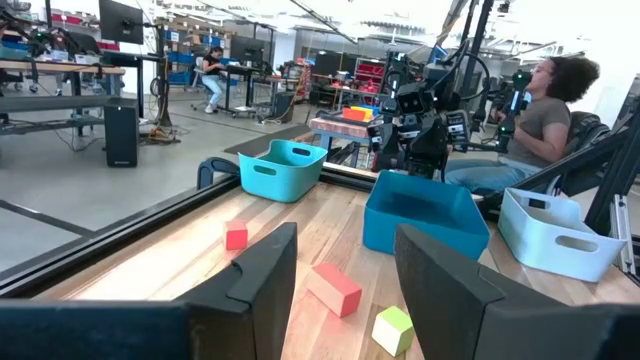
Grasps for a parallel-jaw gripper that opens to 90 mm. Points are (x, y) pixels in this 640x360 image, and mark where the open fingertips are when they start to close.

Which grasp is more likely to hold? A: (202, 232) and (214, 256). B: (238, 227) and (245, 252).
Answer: B

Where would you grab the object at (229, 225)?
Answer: [[216, 239], [253, 240]]

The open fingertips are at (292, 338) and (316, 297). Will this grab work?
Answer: No

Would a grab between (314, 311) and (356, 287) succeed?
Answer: Yes

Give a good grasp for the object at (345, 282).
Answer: [[305, 280], [365, 306]]

